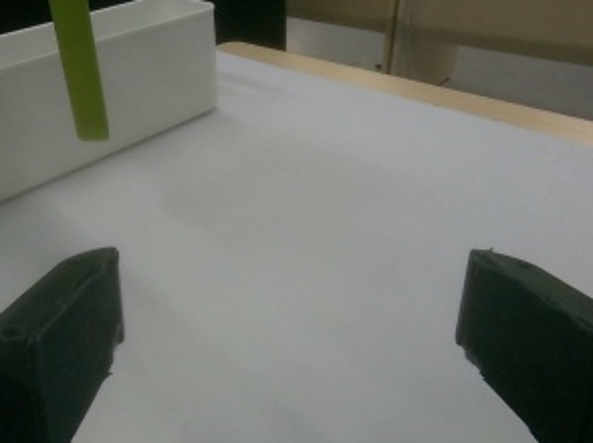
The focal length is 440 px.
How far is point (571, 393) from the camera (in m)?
0.070
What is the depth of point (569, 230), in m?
0.270
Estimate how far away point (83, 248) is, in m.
0.294
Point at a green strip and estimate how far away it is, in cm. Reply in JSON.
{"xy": [77, 69], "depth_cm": 17.9}
